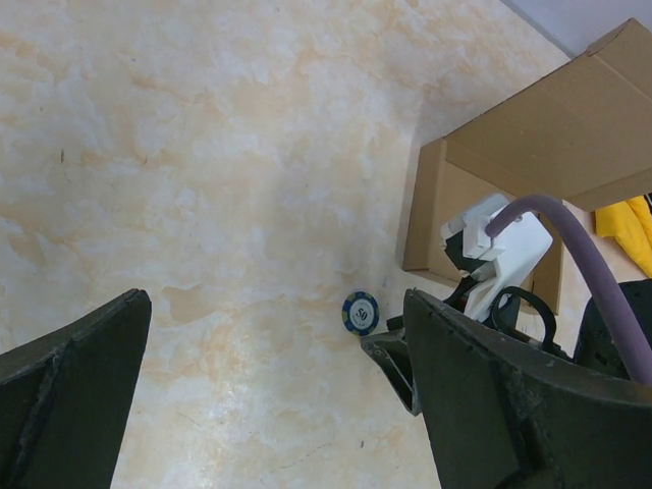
<question>Which way is the box at 587,142 from the fingertips, left or right, and how far? Answer in a sentence.</question>
<answer>Measured sideways from the fingers, the position of the box at 587,142 is 0.293 m to the right.</answer>
<question>Give the lateral move that would center the gripper on the blue-and-white poker chip. Answer in a sentence.</question>
<answer>Lining my fingers up with the blue-and-white poker chip takes a sideways move of 0.075 m to the right.</answer>
<question>Teleop check — nudging the hand 0.2 m forward, would it still be short of the box at 587,142?</question>
<answer>Yes</answer>
<question>Advance the TCP 0.06 m along its approach direction: would it remain short of the blue-and-white poker chip?</question>
<answer>Yes</answer>
